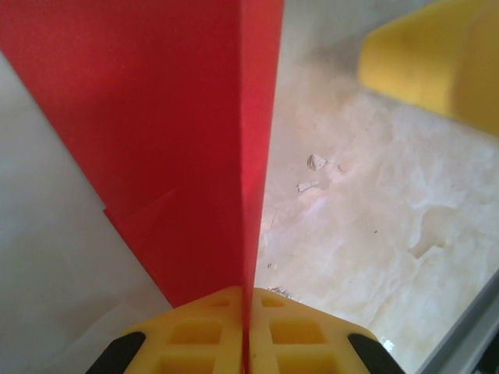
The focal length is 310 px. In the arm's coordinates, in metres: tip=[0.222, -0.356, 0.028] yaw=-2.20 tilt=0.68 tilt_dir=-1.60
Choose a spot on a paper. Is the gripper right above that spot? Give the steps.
Paper: at (171, 140)
Going straight down, the gripper lands at: (227, 287)
Gap right in the image: about -0.018 m
Gap up in the image: about 0.049 m
Image right, in the arm's axes = (cos(yaw), sin(yaw)) = (cos(-2.20), sin(-2.20)) = (-0.589, -0.808)
Image up, in the arm's axes = (-sin(yaw), cos(yaw)) = (0.808, -0.589)
Move = gap right * image right + gap up * image up = -0.018 * (-0.589, -0.808) + 0.049 * (0.808, -0.589) = (0.050, -0.014) m
Target = tip + move = (0.222, -0.356) + (0.050, -0.014) = (0.272, -0.370) m
Length of the move = sqrt(0.050^2 + (-0.014)^2) = 0.052 m
Lined up (within 0.02 m)? 0.052 >= 0.02, so no
